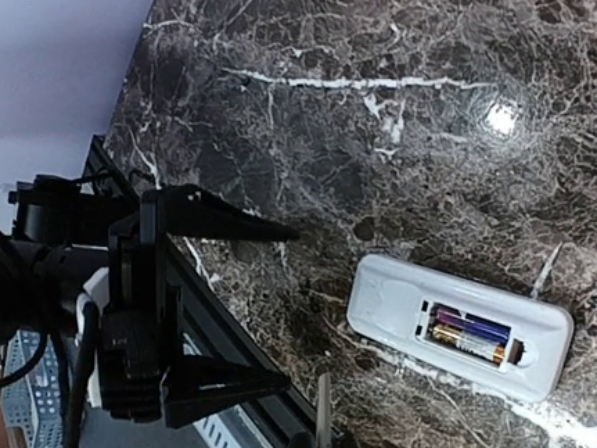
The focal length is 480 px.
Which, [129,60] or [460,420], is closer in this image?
[460,420]

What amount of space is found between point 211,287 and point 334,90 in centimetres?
20.6

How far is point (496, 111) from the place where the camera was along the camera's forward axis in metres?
0.241

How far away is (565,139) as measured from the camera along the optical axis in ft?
0.694

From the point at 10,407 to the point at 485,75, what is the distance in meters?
0.967

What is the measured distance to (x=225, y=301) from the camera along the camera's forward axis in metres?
0.405

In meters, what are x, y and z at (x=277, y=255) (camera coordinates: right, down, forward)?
(-0.016, 0.024, 0.361)

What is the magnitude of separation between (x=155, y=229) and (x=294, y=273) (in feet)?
0.455

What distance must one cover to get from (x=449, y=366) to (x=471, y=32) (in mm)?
192

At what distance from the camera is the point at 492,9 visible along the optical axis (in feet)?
0.801

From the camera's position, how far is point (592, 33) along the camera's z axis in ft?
0.657

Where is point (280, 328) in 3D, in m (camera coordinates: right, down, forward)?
(-0.014, 0.078, 0.352)

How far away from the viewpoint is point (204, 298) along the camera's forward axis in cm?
43.2

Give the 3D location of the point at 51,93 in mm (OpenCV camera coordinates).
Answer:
(-365, -188, 617)

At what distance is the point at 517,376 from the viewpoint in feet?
0.660

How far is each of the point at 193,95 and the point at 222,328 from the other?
0.243 m

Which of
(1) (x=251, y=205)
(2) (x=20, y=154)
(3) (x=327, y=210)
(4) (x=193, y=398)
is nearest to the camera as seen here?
(4) (x=193, y=398)

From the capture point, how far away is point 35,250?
26.1cm

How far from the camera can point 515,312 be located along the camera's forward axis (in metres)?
0.207

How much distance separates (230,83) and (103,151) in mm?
324

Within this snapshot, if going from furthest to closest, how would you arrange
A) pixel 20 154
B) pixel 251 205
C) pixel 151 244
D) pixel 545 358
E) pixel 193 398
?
pixel 20 154 > pixel 251 205 > pixel 193 398 > pixel 151 244 > pixel 545 358

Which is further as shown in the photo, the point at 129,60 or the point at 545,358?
the point at 129,60

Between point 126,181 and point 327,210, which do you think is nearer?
point 327,210
